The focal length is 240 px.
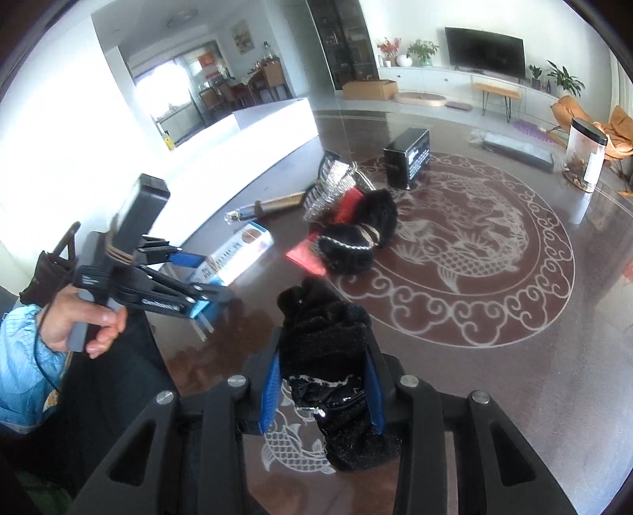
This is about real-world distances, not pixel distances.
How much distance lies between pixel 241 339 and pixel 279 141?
39.3cm

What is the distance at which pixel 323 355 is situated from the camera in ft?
0.329

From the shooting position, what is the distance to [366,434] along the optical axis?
91mm

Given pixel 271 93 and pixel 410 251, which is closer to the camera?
pixel 410 251

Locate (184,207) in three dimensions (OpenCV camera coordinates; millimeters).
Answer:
(-232, -109, 354)

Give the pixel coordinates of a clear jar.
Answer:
[586,155]

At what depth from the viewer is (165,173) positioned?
1.741 ft

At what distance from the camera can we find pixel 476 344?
0.164 metres

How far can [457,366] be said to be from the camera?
15.9cm

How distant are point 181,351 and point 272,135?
41.0 cm

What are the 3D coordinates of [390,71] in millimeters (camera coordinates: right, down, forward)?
(831, -2411, 2107)

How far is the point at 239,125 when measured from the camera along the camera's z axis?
62.5 cm

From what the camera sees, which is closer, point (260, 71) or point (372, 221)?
point (372, 221)

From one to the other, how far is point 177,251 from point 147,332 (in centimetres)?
12.2

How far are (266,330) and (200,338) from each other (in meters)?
0.085

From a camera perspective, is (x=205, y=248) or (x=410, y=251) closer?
(x=410, y=251)

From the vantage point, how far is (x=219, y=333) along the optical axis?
240 mm

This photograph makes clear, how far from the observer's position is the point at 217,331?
24.3 cm

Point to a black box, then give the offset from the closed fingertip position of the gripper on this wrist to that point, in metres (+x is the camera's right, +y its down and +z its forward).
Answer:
(408,159), offset (0.108, -0.179, 0.141)

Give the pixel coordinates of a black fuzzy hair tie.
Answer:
(328, 349)
